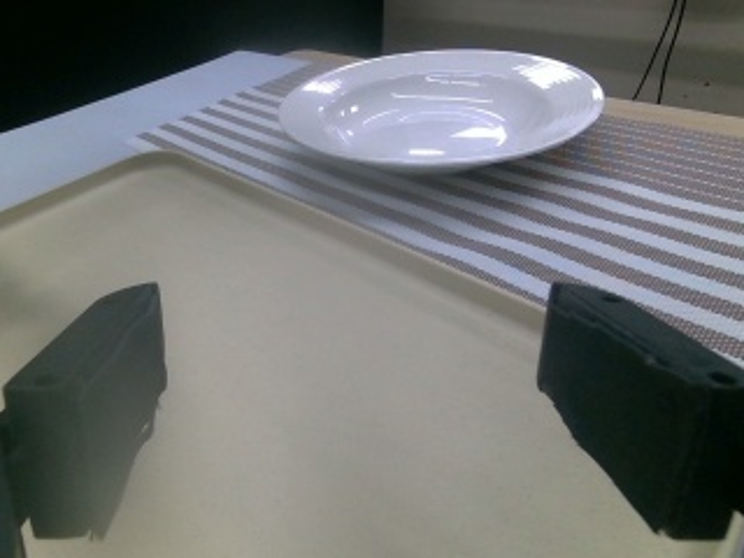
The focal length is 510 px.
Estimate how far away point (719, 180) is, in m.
0.29
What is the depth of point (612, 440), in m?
0.08
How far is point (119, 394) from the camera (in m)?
0.07
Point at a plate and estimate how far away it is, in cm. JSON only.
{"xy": [435, 110], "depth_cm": 38.7}
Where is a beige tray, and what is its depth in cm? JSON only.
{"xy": [363, 438], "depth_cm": 17.8}
